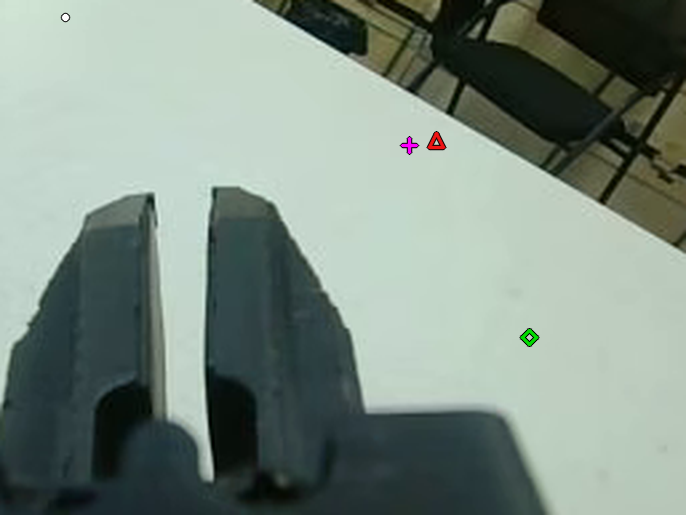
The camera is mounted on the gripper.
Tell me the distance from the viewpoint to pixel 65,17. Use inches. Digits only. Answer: 17.2
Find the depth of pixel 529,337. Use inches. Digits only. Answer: 15.8
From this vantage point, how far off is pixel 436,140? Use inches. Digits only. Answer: 21.8
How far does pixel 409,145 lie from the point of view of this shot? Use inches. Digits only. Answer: 20.7
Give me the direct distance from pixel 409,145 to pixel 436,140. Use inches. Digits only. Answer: 1.3
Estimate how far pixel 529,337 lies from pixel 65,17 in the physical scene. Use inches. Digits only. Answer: 12.0
